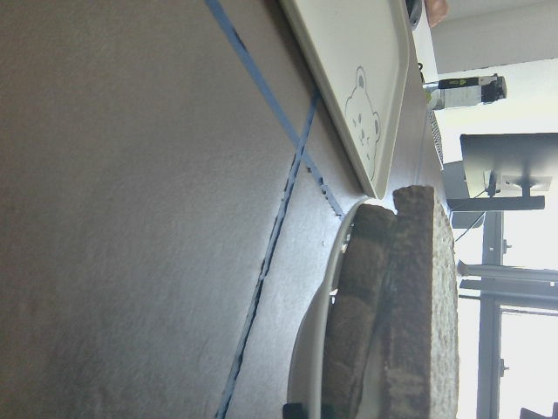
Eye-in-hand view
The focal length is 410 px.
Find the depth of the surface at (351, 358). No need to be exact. 14 cm.
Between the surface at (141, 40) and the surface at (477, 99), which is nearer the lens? The surface at (141, 40).
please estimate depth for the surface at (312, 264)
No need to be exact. 33 cm.
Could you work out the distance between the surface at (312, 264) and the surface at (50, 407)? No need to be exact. 22 cm.
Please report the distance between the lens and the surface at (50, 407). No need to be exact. 14 cm.
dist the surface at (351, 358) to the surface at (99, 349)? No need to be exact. 10 cm.
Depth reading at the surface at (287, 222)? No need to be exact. 29 cm.
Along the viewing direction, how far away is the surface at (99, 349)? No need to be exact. 16 cm.
